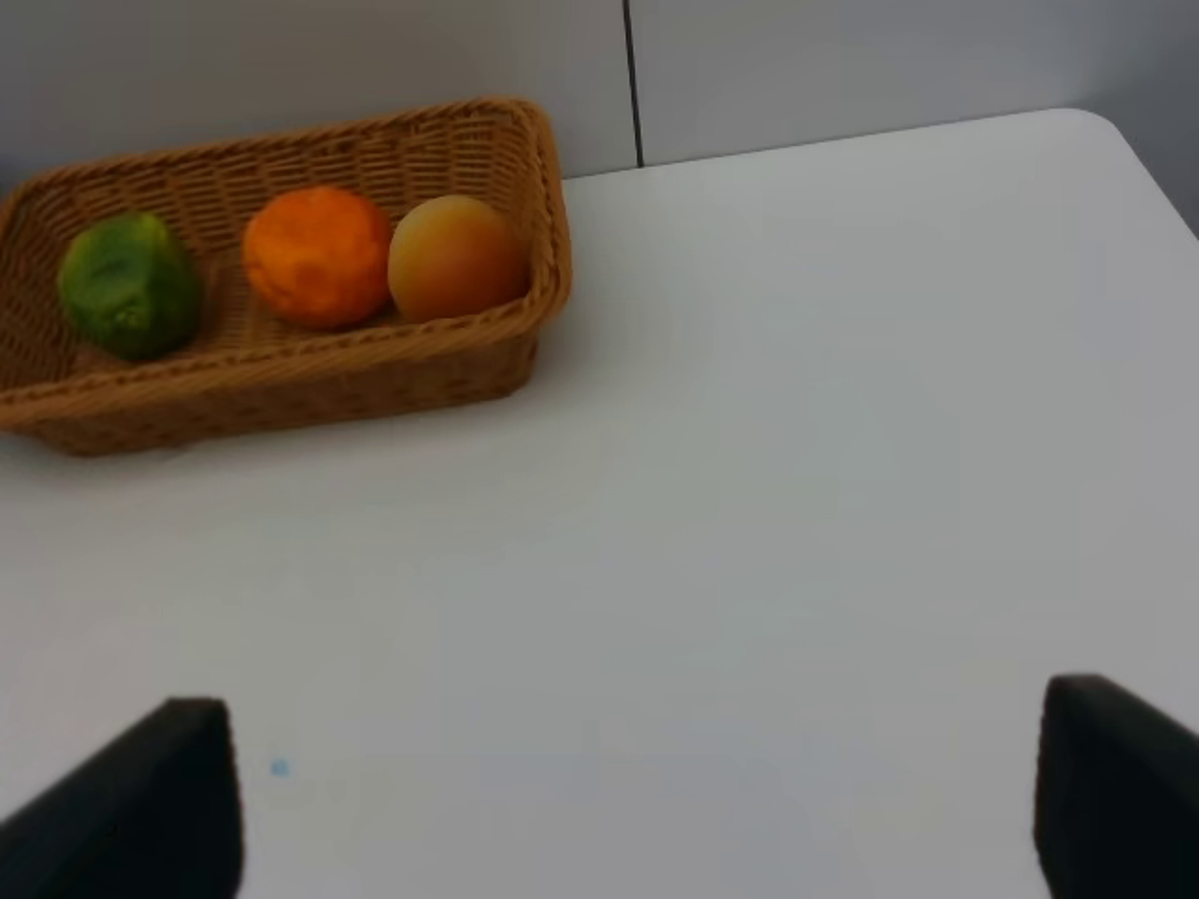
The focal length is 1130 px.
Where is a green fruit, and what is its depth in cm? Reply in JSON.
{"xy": [132, 291], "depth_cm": 54.5}
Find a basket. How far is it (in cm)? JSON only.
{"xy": [255, 373], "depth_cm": 48.8}
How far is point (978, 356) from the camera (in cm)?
53.9
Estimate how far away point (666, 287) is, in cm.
60.3
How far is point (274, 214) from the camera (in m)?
0.554
